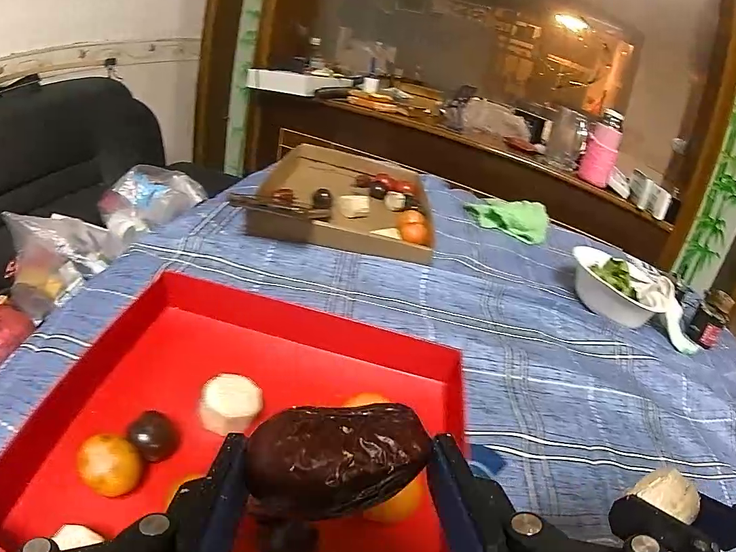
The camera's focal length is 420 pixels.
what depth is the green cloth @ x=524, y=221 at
61.5 centimetres.
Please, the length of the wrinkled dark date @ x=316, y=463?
4.8 centimetres.
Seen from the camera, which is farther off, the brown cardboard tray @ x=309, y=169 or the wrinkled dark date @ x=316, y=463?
The brown cardboard tray.
